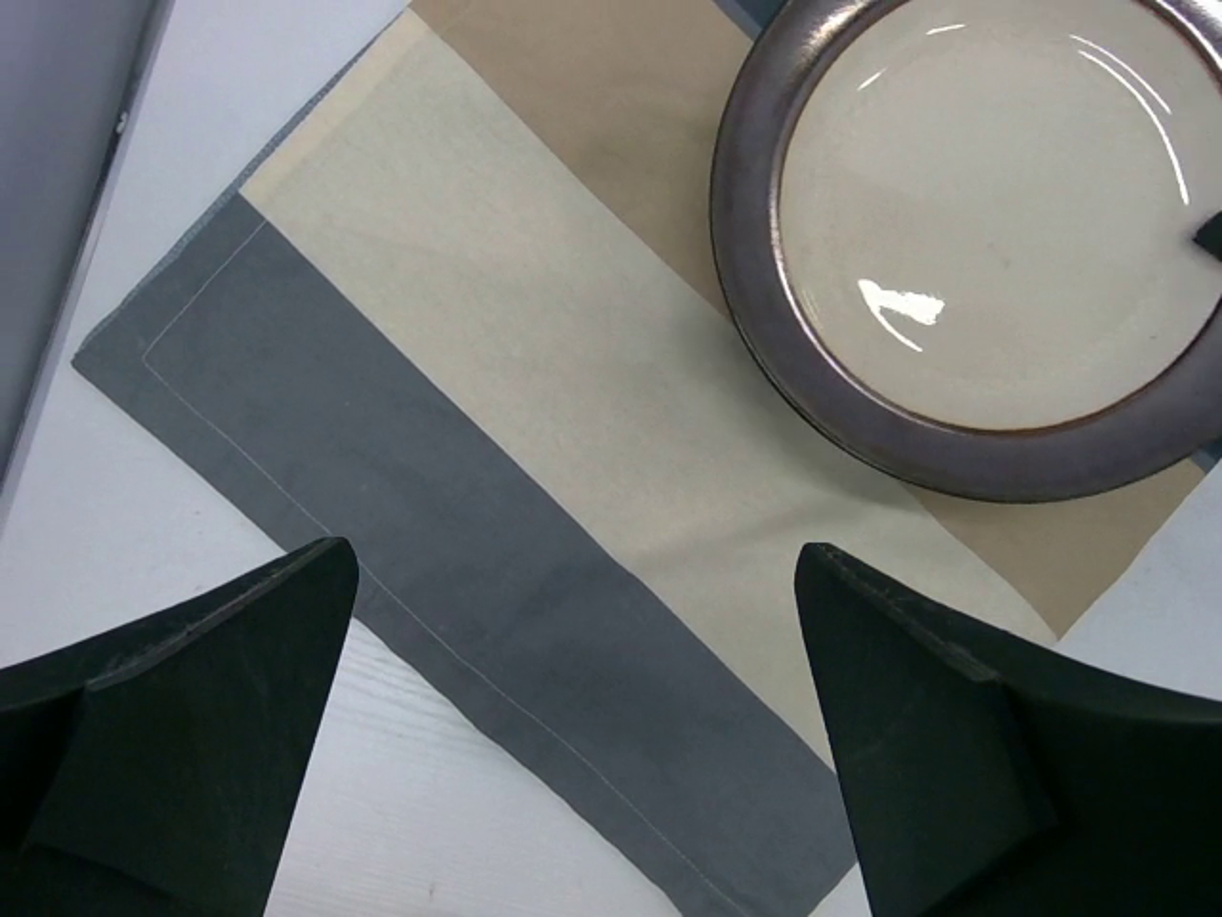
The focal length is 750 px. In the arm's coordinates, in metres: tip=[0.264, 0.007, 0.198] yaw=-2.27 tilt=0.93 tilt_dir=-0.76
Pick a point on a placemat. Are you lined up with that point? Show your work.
Placemat: at (480, 440)
Where the gripper would land if lowered straight down: (562, 530)
Error right in the image ≈ -0.036 m
Error up in the image ≈ 0.039 m
Image right, in the arm's axes = (cos(yaw), sin(yaw)) = (cos(-2.27), sin(-2.27)) = (-0.644, -0.765)
Image up, in the arm's axes = (-sin(yaw), cos(yaw)) = (0.765, -0.644)
Move = error right × image right + error up × image up = -0.036 × (-0.644, -0.765) + 0.039 × (0.765, -0.644) = (0.053, 0.002) m
Goal = tip + move = (0.264, 0.007) + (0.053, 0.002) = (0.317, 0.009) m
Distance to move = √(0.053² + 0.002²) = 0.053 m
Lined up (within 0.02 m)? 0.053 ≥ 0.02, so no
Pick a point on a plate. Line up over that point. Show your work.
Plate: at (974, 213)
Where the gripper would land if lowered straight down: (562, 530)
Error right in the image ≈ 0.161 m
Error up in the image ≈ 0.125 m
Image right, in the arm's axes = (cos(yaw), sin(yaw)) = (cos(-2.27), sin(-2.27)) = (-0.644, -0.765)
Image up, in the arm's axes = (-sin(yaw), cos(yaw)) = (0.765, -0.644)
Move = error right × image right + error up × image up = 0.161 × (-0.644, -0.765) + 0.125 × (0.765, -0.644) = (-0.008, -0.204) m
Goal = tip + move = (0.264, 0.007) + (-0.008, -0.204) = (0.256, -0.197) m
Distance to move = √((-0.008)² + (-0.204)²) = 0.204 m
Lined up before moving (within 0.02 m)? 0.204 ≥ 0.02, so no
